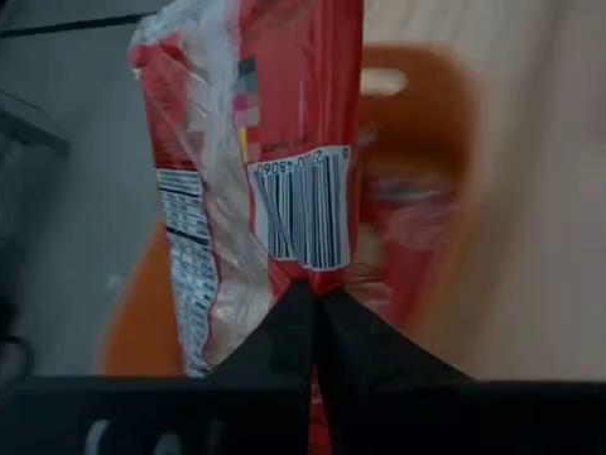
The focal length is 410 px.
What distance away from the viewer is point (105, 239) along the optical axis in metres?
1.678

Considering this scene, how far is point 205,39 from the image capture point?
131 mm

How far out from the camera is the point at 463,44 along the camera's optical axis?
1.245 ft

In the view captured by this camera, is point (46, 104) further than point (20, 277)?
Yes

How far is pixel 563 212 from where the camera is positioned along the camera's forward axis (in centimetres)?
29.2

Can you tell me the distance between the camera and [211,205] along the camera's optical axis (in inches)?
5.57

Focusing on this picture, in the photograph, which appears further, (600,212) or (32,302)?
(32,302)

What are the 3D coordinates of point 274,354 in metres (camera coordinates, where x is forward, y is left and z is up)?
(0.066, 0.005, -0.021)

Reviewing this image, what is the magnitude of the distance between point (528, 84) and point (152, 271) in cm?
33.2

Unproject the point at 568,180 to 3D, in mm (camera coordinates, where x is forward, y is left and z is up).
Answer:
(298, -187, 33)

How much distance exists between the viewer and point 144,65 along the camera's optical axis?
0.503 ft

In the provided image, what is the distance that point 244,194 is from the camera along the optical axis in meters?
0.128

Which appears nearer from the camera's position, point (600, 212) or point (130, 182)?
point (600, 212)

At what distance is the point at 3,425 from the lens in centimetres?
3.3

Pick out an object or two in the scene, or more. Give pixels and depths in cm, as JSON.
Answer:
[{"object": "bag", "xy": [251, 164], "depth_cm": 11.8}, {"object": "barcode", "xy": [301, 207], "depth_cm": 10.5}]

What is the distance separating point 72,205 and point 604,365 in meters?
2.081

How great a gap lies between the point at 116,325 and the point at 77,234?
172.9 centimetres

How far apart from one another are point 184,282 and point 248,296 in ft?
0.121
